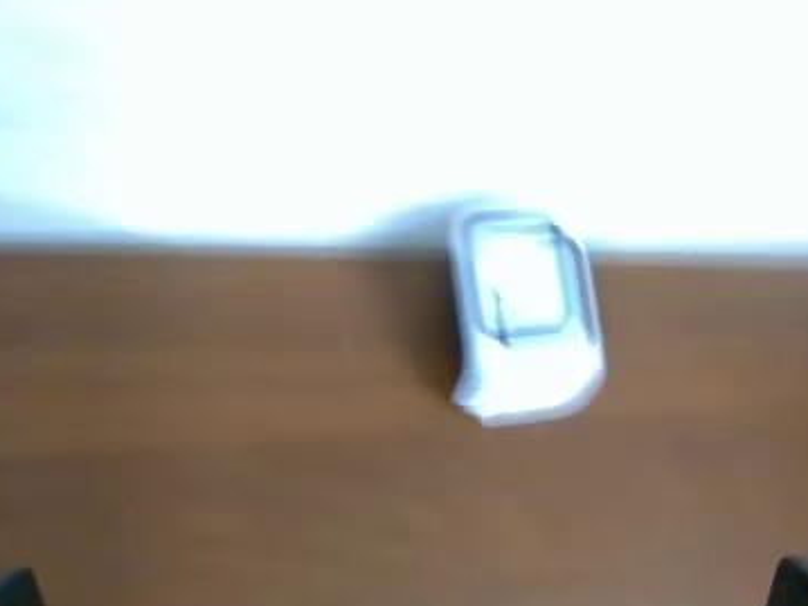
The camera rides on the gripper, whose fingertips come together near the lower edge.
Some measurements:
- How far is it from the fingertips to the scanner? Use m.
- From the end effector fingertips to the scanner it is 0.413 m.
